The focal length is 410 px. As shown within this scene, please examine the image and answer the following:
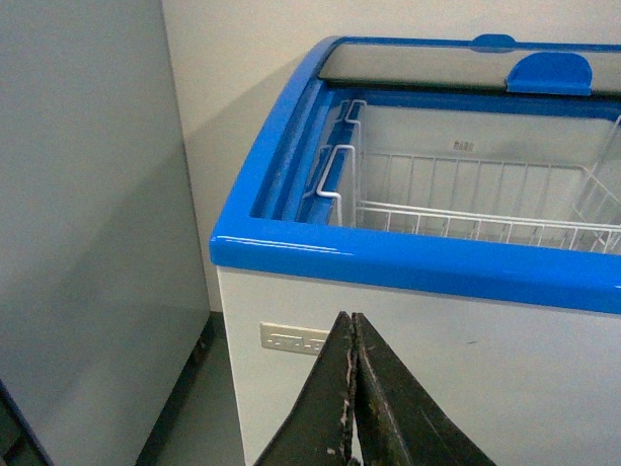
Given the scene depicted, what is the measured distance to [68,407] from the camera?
0.588m

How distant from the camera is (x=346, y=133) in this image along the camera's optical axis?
540 millimetres

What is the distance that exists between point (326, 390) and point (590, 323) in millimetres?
236

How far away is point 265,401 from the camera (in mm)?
336

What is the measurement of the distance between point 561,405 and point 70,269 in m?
0.602

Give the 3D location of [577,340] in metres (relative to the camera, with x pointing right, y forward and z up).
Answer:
(0.166, 0.246, -0.067)

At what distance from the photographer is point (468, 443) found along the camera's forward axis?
0.062 meters

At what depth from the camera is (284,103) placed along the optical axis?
1.261 feet

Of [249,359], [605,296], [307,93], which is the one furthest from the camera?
[307,93]

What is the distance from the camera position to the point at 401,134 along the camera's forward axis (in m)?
0.733

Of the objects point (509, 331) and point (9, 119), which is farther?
point (9, 119)

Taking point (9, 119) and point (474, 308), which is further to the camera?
point (9, 119)

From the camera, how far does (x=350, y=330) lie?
0.089 m

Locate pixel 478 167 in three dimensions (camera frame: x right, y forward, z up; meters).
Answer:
(0.304, 0.730, 0.118)

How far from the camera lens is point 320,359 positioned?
0.079m

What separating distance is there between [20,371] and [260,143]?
0.443 metres

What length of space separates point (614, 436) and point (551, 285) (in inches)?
6.15

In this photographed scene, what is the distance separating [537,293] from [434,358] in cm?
8.1

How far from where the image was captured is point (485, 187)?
743mm

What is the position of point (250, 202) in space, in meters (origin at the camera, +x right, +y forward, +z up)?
(-0.041, 0.279, 0.021)

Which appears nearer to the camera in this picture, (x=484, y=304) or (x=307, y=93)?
(x=484, y=304)

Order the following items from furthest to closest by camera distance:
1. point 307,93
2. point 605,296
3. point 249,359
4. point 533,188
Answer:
1. point 533,188
2. point 307,93
3. point 249,359
4. point 605,296

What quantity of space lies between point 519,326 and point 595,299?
4.4cm
